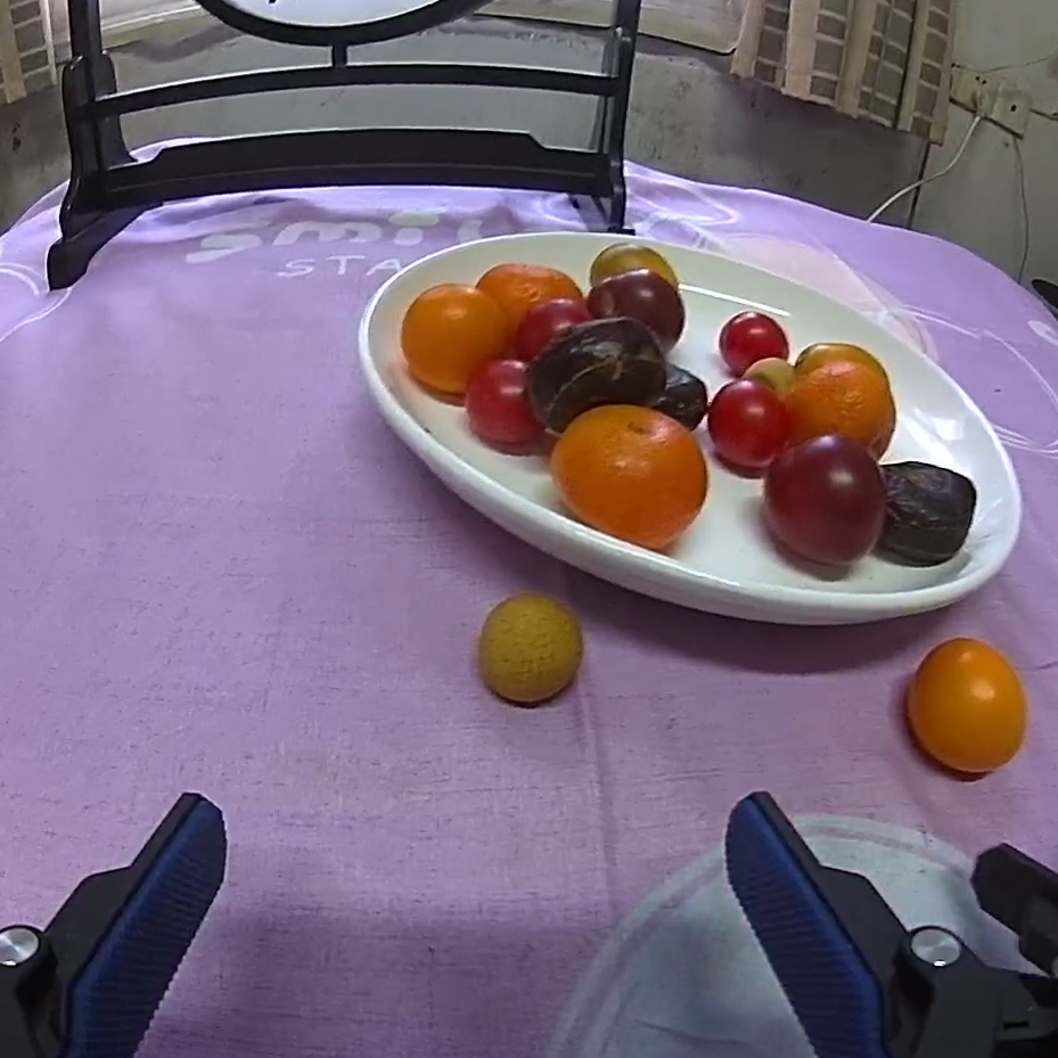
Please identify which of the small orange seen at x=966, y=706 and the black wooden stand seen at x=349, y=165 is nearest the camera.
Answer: the small orange
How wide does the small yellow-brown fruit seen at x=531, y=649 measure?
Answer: around 2.5 centimetres
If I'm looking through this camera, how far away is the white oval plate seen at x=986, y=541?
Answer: around 18.3 centimetres
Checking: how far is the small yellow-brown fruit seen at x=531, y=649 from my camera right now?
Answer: around 16.1 centimetres
